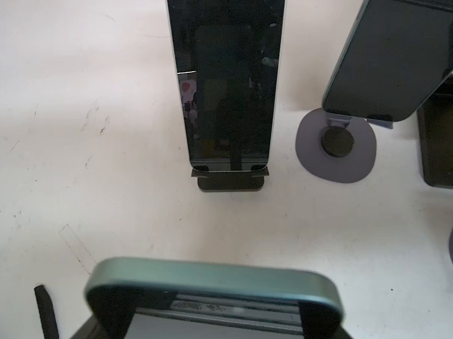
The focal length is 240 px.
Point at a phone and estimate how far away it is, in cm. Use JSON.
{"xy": [226, 0], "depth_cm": 14.1}
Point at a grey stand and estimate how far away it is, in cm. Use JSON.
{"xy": [335, 139], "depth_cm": 26.2}
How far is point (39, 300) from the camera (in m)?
0.24
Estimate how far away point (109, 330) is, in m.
0.08
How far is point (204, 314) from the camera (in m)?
0.07
